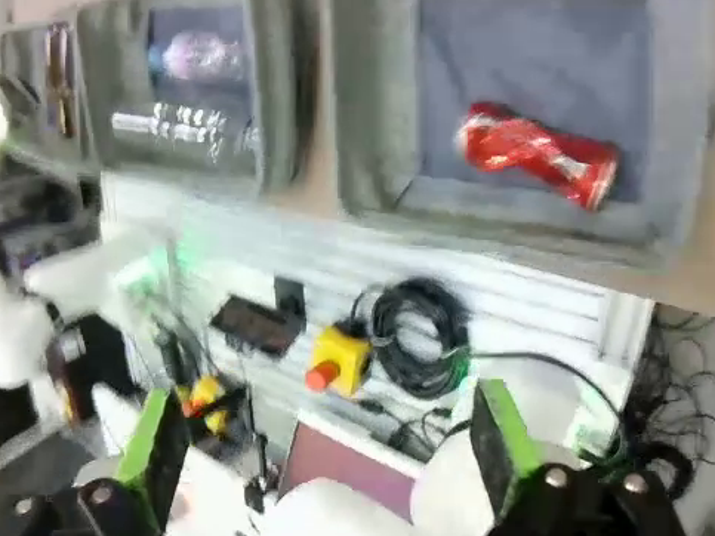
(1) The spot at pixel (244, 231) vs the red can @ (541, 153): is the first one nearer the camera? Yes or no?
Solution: no
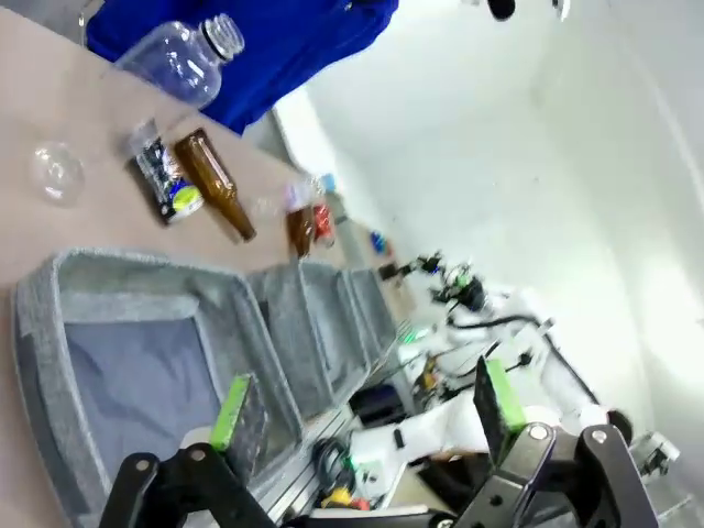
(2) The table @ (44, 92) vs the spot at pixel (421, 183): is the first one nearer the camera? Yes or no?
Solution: yes
